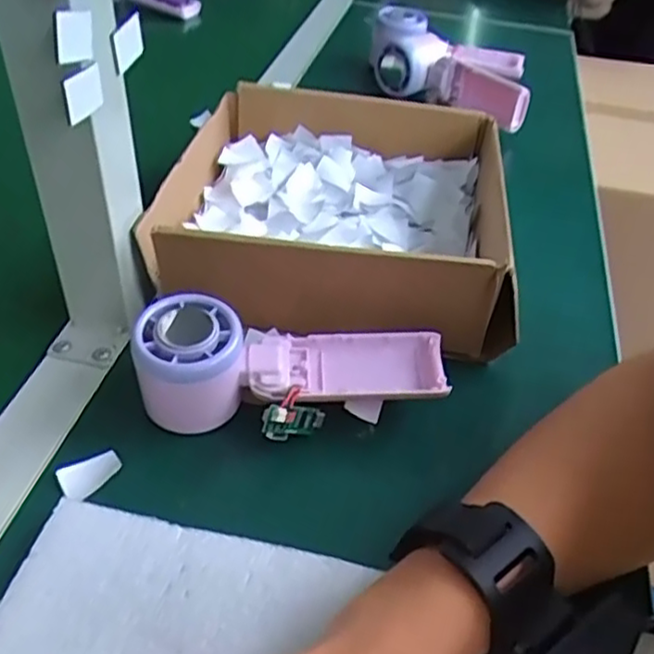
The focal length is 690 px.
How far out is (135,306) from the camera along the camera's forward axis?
1.400 feet

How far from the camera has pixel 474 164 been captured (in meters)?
0.523

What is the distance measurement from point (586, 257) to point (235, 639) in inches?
20.67

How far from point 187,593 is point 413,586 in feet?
0.333

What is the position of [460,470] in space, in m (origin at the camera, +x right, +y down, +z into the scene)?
(0.077, 0.082, 0.397)

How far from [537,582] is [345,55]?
2.242 feet

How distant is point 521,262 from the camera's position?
2.297 feet

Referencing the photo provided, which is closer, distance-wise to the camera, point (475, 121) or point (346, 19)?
point (475, 121)

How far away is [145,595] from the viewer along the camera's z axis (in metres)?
0.296

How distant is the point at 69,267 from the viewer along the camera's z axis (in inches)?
15.78

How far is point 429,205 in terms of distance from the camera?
0.513 m

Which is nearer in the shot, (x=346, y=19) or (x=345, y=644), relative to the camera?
(x=345, y=644)

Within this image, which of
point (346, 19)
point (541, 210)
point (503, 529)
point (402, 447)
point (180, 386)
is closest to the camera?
point (503, 529)

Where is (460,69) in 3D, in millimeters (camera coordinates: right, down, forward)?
(128, -245, 661)

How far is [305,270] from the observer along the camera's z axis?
39.3 centimetres

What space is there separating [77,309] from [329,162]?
220 millimetres

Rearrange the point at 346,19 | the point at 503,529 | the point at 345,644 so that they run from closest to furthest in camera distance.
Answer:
1. the point at 345,644
2. the point at 503,529
3. the point at 346,19

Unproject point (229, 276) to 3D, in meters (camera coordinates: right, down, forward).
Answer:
(-0.057, -0.030, 0.405)

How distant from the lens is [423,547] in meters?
0.277

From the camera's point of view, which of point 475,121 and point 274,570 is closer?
point 274,570

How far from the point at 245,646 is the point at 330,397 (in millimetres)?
129

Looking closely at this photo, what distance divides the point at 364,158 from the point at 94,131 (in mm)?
247

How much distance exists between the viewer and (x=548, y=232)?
2.183 feet
